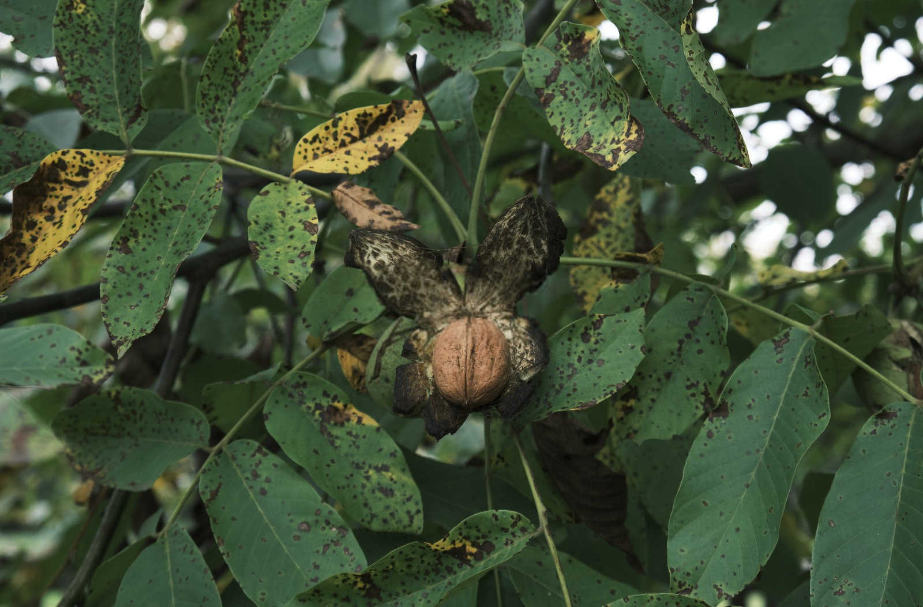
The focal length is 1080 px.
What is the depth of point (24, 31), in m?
0.477
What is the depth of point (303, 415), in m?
0.448
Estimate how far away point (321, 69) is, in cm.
67.7
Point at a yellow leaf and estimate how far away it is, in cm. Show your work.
Position in the image: (608, 238)
Opposite edges: (584, 310), (630, 178)
Span in the image = √((630 - 584)² + (310 - 178)²) = 140 px
Real span ≈ 7.0 cm
Depth = focal length × real span / span in the image = 1080 × 7.0 / 140 = 54.0 cm
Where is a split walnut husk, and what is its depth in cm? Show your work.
Position in the image: (468, 320)
Opposite edges: (431, 433), (520, 198)
Span in the image = √((520 - 431)² + (433 - 198)²) = 251 px
Real span ≈ 9.8 cm
Depth = focal length × real span / span in the image = 1080 × 9.8 / 251 = 42.2 cm
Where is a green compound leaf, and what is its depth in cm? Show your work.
Position in the image: (745, 468)
Opposite edges: (693, 594), (802, 332)
Span in the image = √((802 - 693)² + (594 - 332)²) = 284 px
Real span ≈ 10.6 cm
Depth = focal length × real span / span in the image = 1080 × 10.6 / 284 = 40.3 cm
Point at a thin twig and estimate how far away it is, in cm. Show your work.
Position in the image: (432, 119)
Opposite edges: (406, 55), (469, 196)
Span in the image = √((469 - 406)² + (196 - 55)²) = 154 px
Real span ≈ 6.1 cm
Depth = focal length × real span / span in the image = 1080 × 6.1 / 154 = 42.8 cm
